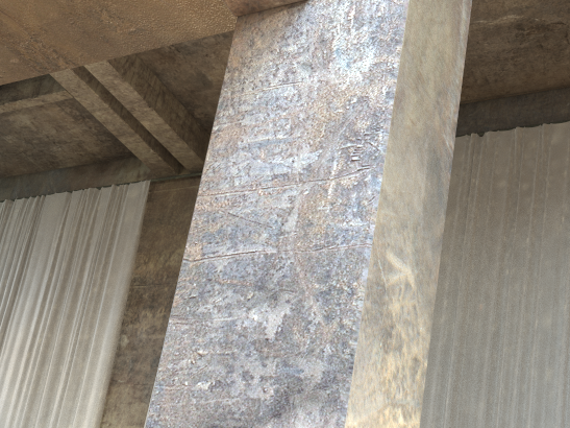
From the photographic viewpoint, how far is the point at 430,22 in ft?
11.7

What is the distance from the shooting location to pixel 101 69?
13793 mm

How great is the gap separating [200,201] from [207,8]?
4.99 feet

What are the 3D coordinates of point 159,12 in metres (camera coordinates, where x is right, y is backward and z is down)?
(-0.61, -4.63, -0.97)

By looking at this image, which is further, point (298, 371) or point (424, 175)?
point (424, 175)

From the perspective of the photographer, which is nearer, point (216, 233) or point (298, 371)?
point (298, 371)

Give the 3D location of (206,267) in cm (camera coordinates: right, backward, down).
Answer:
(-27, -317, 19)

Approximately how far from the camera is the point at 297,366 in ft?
9.20

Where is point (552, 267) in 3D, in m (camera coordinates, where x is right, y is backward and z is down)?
(3.40, -11.90, 0.70)

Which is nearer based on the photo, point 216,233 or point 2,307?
point 216,233

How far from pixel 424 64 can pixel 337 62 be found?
34 cm

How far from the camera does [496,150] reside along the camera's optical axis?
13.2 m

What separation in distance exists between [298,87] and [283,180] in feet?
1.27

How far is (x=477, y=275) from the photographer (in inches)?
486

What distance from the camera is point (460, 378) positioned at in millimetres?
11712

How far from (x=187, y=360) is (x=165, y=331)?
461 inches

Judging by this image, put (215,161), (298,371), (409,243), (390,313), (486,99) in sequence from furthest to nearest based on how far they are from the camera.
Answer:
(486,99) → (215,161) → (409,243) → (390,313) → (298,371)

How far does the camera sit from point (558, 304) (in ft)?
38.1

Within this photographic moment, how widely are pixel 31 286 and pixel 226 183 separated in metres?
13.7

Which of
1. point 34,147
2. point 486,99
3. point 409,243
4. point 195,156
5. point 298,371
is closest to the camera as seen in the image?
point 298,371

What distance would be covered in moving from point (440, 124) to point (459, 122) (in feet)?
34.7

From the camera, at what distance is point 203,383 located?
115 inches

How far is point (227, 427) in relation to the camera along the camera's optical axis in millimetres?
2804
